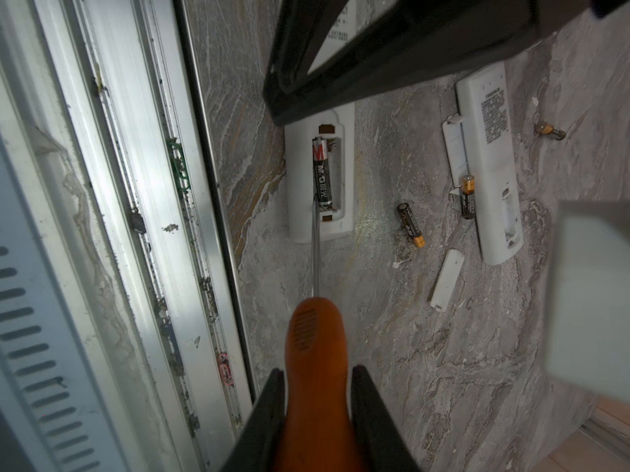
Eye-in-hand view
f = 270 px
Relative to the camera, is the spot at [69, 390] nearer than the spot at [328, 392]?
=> no
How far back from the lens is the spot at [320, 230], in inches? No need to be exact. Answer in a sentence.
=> I'd say 8 in.
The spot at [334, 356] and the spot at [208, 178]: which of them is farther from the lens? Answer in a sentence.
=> The spot at [208, 178] is farther.
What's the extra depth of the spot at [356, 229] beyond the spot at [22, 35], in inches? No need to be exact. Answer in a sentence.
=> That's about 4 in.
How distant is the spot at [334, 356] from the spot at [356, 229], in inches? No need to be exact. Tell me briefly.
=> Around 6 in.
